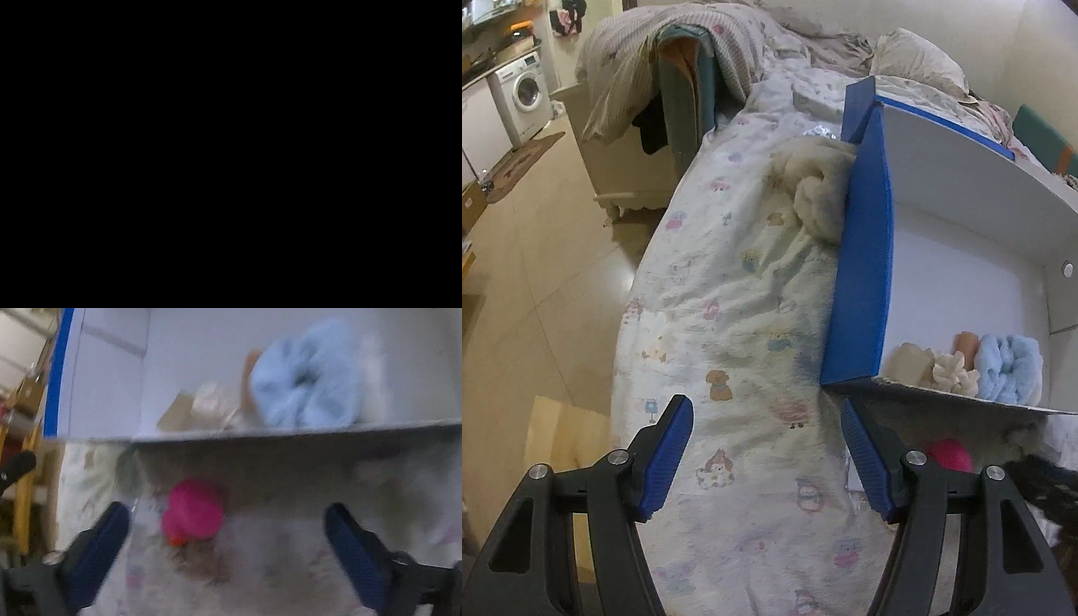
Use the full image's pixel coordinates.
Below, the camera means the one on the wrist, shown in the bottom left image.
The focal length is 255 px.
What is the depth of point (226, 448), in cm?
22.0
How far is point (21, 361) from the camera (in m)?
1.80
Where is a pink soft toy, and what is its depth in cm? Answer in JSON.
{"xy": [193, 512], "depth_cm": 17.1}
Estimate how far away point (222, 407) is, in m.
0.20
